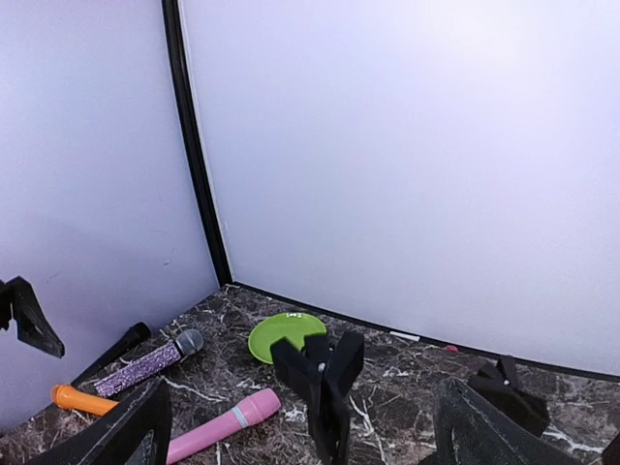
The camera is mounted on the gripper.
Q1. Is it a move to the right to line the TCP up with the pink microphone? Write 1 for yes and 0 for no.
A1. 0

Q2. Please tell me the depth of the pink microphone as seen from the camera.
A2. 43.9 centimeters

